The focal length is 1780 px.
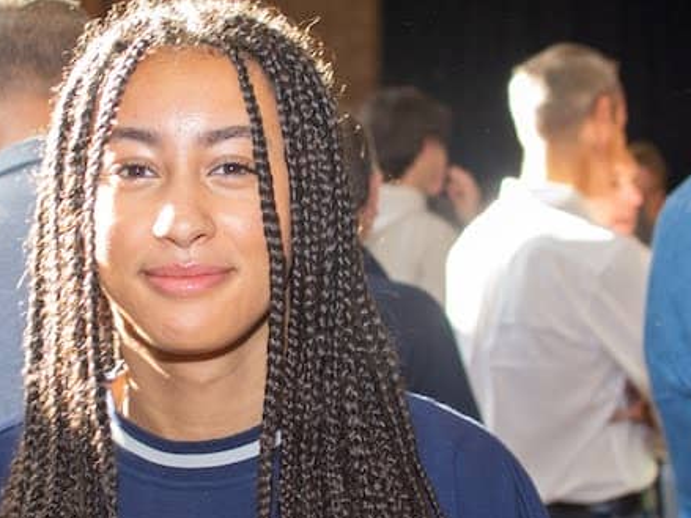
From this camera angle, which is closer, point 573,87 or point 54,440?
point 54,440

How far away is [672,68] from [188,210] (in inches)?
415

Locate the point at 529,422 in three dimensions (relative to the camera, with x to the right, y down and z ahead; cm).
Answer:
(36, 32, 351)

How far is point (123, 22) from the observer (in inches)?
53.3

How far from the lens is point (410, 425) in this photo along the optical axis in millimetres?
1276

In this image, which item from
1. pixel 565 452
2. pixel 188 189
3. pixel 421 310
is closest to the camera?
pixel 188 189

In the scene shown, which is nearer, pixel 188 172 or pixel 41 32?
pixel 188 172

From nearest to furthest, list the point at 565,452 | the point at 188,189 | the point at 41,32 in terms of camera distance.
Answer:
1. the point at 188,189
2. the point at 41,32
3. the point at 565,452

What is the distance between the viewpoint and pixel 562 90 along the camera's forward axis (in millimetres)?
3801

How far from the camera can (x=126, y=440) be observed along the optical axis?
1295 millimetres

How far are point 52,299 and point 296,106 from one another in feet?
0.81

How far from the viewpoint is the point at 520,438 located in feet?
11.4

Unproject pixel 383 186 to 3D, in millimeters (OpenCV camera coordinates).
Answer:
(93, -181, 4502)

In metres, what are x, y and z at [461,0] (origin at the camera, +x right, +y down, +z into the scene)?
(0.72, -1.62, 11.34)

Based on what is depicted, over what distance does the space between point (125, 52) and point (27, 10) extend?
99 cm

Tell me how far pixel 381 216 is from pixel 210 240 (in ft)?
10.7

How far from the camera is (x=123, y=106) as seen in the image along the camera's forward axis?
1.28 m

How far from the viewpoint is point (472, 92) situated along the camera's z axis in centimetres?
1150

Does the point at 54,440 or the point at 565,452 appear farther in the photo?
the point at 565,452

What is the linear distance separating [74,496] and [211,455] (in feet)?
0.34

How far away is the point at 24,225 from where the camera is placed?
2052 mm

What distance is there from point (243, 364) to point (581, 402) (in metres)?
2.28

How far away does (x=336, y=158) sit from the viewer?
1308mm
